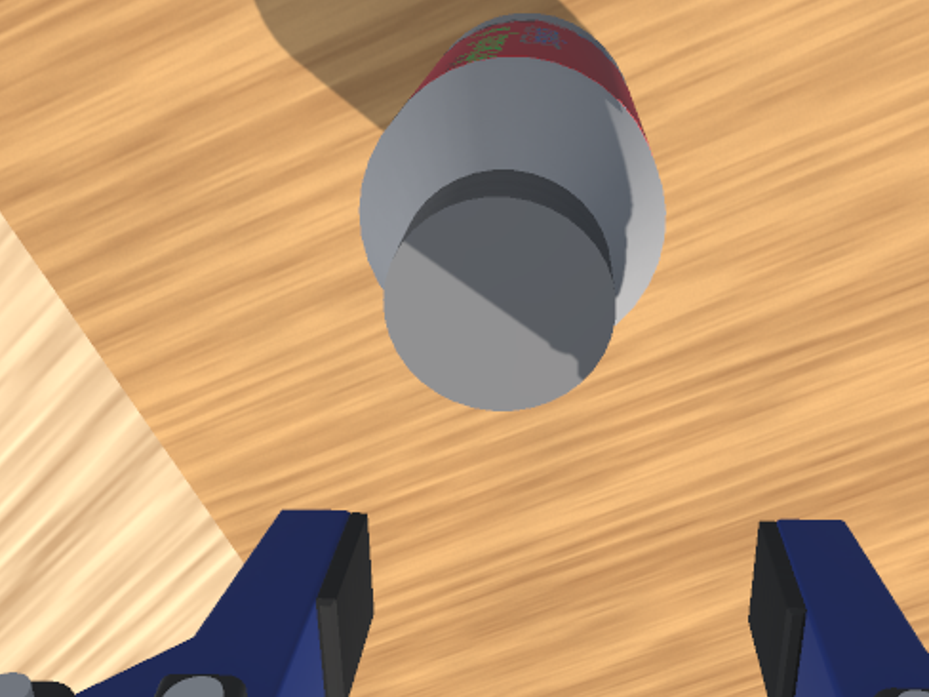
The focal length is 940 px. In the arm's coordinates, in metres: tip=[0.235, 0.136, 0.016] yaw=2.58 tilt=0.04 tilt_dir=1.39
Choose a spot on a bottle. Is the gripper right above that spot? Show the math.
Bottle: pixel (513, 214)
Spot straight below the gripper: (562, 351)
Gap right in the picture ≈ -0.006 m
Gap up in the picture ≈ 0.033 m
Picture right, in the arm's axes = (cos(yaw), sin(yaw)) = (cos(2.58), sin(2.58)) = (-0.846, 0.533)
Picture up, in the arm's axes = (-sin(yaw), cos(yaw)) = (-0.533, -0.846)
Move = gap right × picture right + gap up × picture up = -0.006 × (-0.846, 0.533) + 0.033 × (-0.533, -0.846) = (-0.013, -0.031) m
Target = tip + move = (0.235, 0.136) + (-0.013, -0.031) = (0.222, 0.105) m
Distance to move = √((-0.013)² + (-0.031)²) = 0.034 m
Lined up (within 0.02 m)? 0.034 ≥ 0.02, so no
